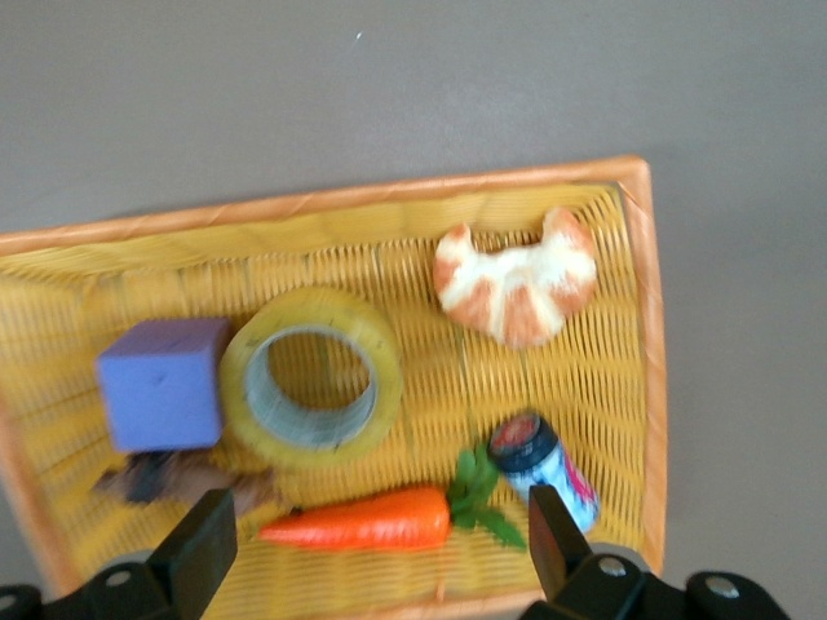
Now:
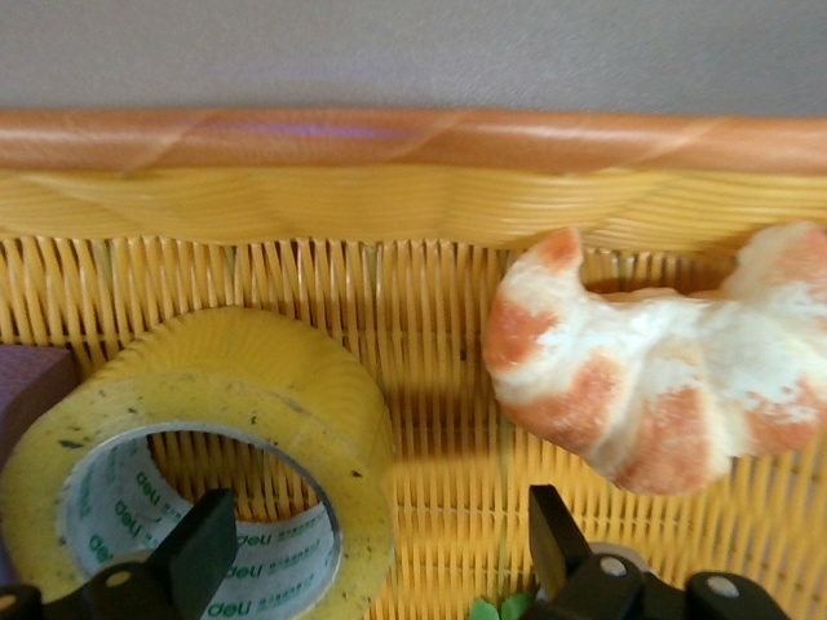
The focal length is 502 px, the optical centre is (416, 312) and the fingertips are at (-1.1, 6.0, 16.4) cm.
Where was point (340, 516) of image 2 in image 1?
[374, 369]
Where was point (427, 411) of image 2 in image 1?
[414, 332]
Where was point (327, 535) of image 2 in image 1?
[368, 391]
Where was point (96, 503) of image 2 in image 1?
[256, 383]
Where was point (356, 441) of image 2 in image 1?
[379, 331]
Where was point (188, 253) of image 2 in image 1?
[285, 261]
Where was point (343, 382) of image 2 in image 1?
[368, 310]
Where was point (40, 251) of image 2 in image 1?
[213, 267]
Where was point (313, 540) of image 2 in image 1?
[361, 399]
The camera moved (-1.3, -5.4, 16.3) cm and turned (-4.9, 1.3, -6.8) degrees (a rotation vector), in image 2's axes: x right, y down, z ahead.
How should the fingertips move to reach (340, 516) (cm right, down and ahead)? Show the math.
In image 1: (374, 369)
Lens distortion: small
With the camera's turn undone = (374, 369) rotated by (4.9, -1.3, 6.8) degrees = (359, 320)
Parallax in y = 320 − 516 = -196 px
Pixels from centre = 320 − 312 = 8 px
Depth = (focal length × move down − pixels from centre × move ahead) ÷ parallax = (502 × (-5.4) − 8 × 16.3) ÷ (-196) = (-2710.8 − 130.4) ÷ (-196) = -2841.2 ÷ (-196) = 14.5 cm
Right of the camera = (x − centre x) × depth ÷ focal length = (340 − 416) × 14.5 ÷ 502 = -2.2 cm
Down from the camera = (y − centre y) × depth ÷ focal length = (516 − 312) × 14.5 ÷ 502 = 5.9 cm
From the fingertips = (right, down, depth) − fingertips = (-2.2, 5.9, 14.5) − (-1.1, 6.0, 16.4) = (-1.1, -0.1, -1.9) cm
Is that point where the fingertips would close? yes
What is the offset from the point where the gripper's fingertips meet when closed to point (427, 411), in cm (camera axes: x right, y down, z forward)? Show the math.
In image 1: (414, 332)
Lens distortion: small
With the camera's turn undone = (414, 332) rotated by (4.9, -1.3, 6.8) degrees = (403, 288)
Parallax in y = 288 − 411 = -123 px
Pixels from centre = 288 − 312 = -24 px
Depth = (focal length × move down − pixels from centre × move ahead) ÷ parallax = (502 × (-5.4) − (-24) × 16.3) ÷ (-123) = (-2710.8 − (-391.2)) ÷ (-123) = -2319.6 ÷ (-123) = 18.9 cm
Right of the camera = (x − centre x) × depth ÷ focal length = (427 − 416) × 18.9 ÷ 502 = 0.4 cm
Down from the camera = (y − centre y) × depth ÷ focal length = (411 − 312) × 18.9 ÷ 502 = 3.7 cm
From the fingertips = (right, down, depth) − fingertips = (0.4, 3.7, 18.9) − (-1.1, 6.0, 16.4) = (1.5, -2.3, 2.5) cm
Is that point where the fingertips would close? no
